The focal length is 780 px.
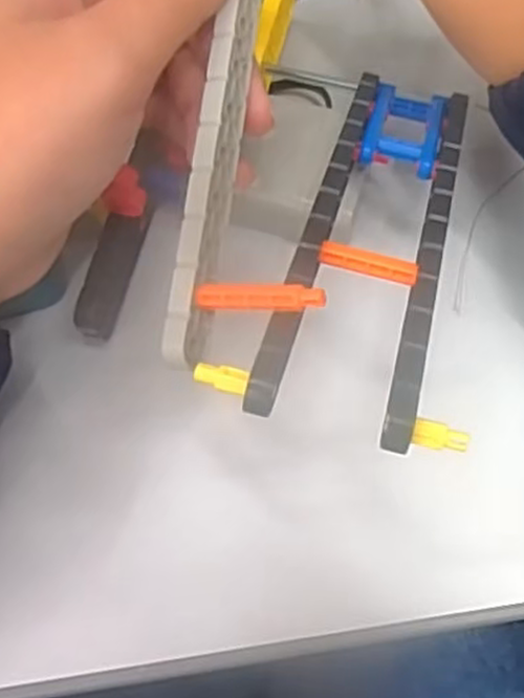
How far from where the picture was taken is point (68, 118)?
175mm

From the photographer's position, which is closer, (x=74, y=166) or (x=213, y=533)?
(x=74, y=166)

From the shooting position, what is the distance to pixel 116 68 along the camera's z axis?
0.177 m

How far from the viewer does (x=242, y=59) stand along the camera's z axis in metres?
0.206

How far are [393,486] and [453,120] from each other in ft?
0.409

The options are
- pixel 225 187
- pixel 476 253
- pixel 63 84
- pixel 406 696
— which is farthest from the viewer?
pixel 406 696

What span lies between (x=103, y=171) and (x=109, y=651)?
0.145 meters

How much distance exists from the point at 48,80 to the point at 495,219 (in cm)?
16.8

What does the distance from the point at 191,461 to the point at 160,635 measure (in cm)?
5.4

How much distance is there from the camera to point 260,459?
25.8cm

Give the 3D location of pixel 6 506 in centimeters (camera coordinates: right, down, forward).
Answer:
(-8.1, 5.0, 25.6)

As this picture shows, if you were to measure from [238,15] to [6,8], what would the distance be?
0.059 meters

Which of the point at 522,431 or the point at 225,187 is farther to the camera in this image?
the point at 522,431

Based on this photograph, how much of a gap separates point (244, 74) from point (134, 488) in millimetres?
135

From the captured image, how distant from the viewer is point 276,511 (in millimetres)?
253

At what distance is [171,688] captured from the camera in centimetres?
39.0

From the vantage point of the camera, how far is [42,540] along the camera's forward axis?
25.3 centimetres

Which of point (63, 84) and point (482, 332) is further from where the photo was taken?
point (482, 332)

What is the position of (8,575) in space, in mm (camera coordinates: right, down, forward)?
(-78, 70, 251)

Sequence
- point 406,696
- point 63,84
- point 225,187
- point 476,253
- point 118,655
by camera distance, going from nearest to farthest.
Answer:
point 63,84
point 225,187
point 118,655
point 476,253
point 406,696

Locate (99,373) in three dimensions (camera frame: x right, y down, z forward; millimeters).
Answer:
(-55, 8, 269)

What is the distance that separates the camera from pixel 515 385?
0.262m

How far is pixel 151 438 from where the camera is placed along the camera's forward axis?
26.4 centimetres
